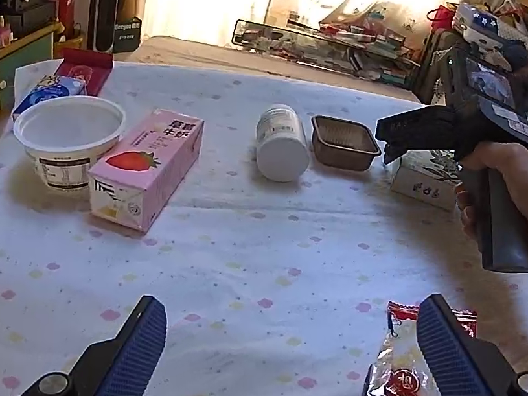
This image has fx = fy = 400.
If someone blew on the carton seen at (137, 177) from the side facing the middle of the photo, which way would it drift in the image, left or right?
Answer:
left
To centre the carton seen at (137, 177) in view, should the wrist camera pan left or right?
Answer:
left
